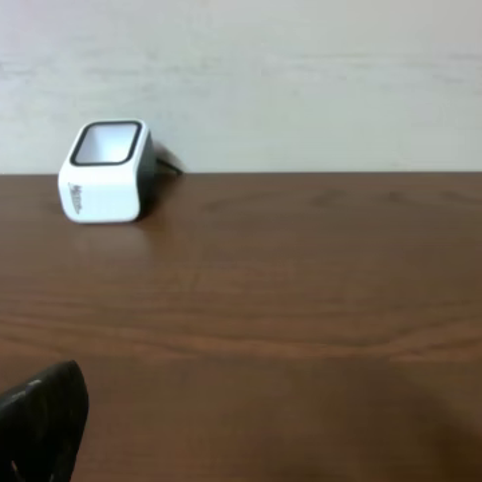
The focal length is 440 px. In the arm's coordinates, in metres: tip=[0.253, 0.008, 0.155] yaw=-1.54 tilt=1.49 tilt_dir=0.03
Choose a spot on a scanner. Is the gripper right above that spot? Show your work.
Scanner: at (107, 170)
Going straight down, the gripper lands: below the picture
Offset right in the picture ≈ -0.212 m
Offset up in the picture ≈ 0.377 m
Picture right, in the arm's axes = (cos(yaw), sin(yaw)) = (cos(-1.54), sin(-1.54)) = (0.031, -1.000)
Picture up, in the arm's axes = (-sin(yaw), cos(yaw)) = (1.000, 0.031)
Move = offset right × picture right + offset up × picture up = -0.212 × (0.031, -1.000) + 0.377 × (1.000, 0.031) = (0.370, 0.224) m
New position = tip + move = (0.253, 0.008) + (0.370, 0.224) = (0.623, 0.232) m
Length of the move = √(0.370² + 0.224²) = 0.433 m
Lined up (within 0.02 m)? 0.433 ≥ 0.02, so no
